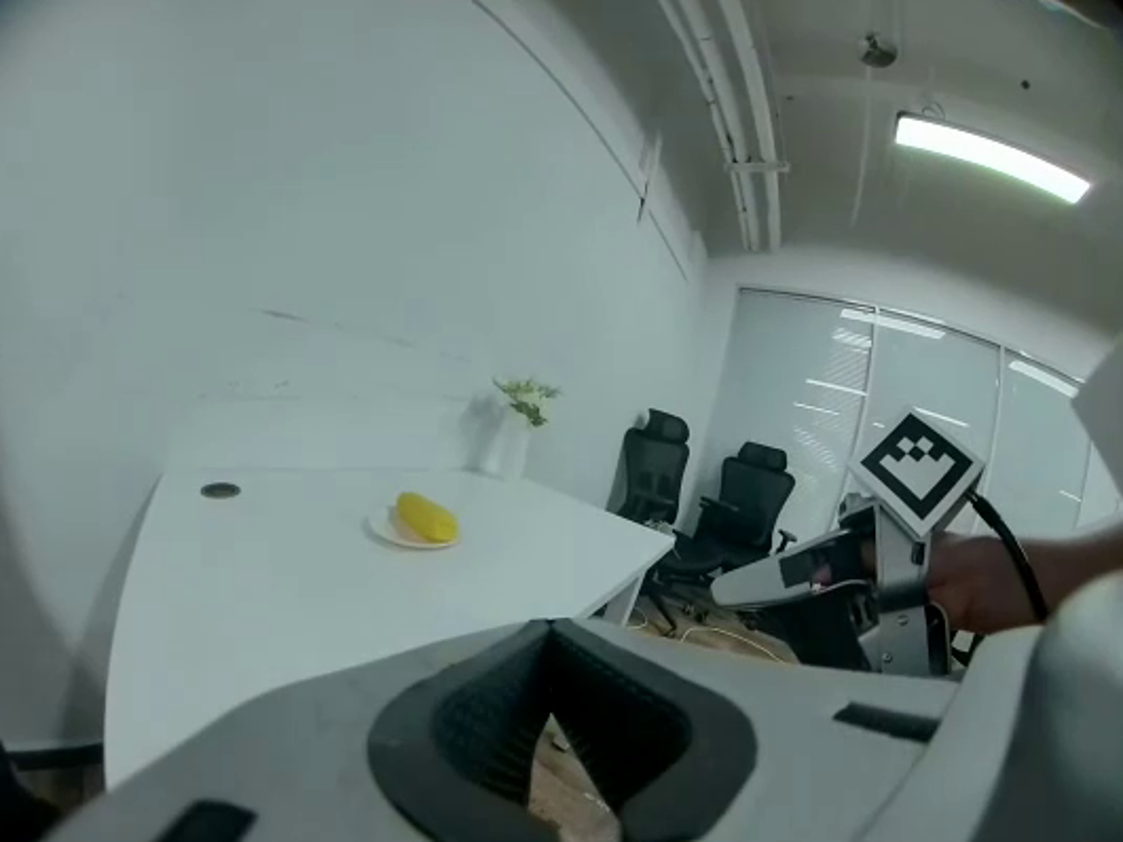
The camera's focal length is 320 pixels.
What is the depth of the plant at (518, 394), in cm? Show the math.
True size: about 14.7 cm
Endpoints: (496, 384), (542, 406)
Size in the image = sqrt((542 - 496)^2 + (406 - 384)^2) = 51 px
Depth = focal length * true size / size in the image = 320 * 14.7 / 51 = 92.2 cm
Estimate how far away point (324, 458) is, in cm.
65.1
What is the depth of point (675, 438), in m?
2.017
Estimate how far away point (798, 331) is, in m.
2.111
